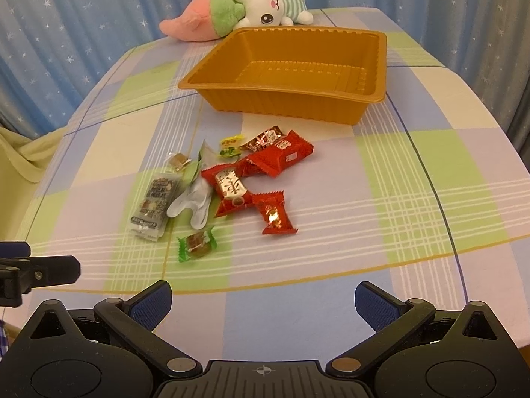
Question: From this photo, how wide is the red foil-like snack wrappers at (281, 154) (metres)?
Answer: Probably around 0.031 m.

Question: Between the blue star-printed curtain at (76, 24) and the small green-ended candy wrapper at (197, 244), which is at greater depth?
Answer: That's the blue star-printed curtain.

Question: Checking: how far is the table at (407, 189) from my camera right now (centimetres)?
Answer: It's 27.3 cm away.

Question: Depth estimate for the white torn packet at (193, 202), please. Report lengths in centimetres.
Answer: 28.5 cm, roughly.

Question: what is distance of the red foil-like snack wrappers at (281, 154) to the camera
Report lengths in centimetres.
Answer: About 29.5 cm.

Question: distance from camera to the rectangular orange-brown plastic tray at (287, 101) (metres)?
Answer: Around 0.332 m.

